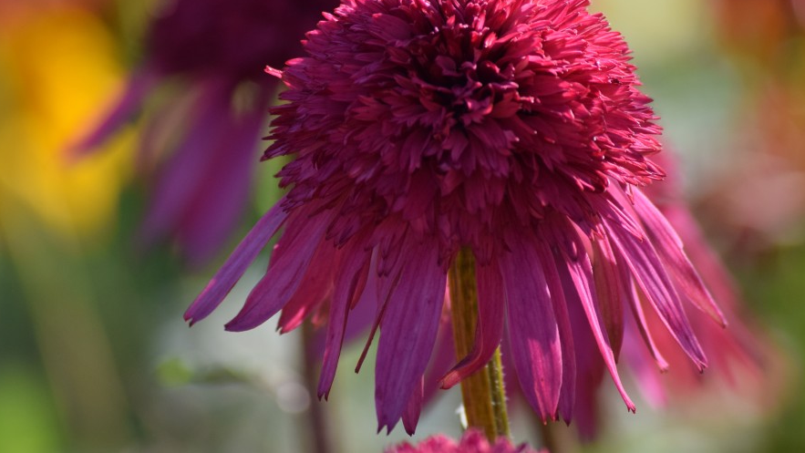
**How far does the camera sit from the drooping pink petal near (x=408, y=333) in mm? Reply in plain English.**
It's 284 millimeters away.

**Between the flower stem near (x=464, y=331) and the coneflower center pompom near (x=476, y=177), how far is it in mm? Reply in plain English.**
It's about 24 millimeters.

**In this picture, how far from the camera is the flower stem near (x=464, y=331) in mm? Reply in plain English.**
About 294 millimeters.

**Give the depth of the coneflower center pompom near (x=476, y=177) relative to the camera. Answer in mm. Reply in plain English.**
It's 288 millimeters away.

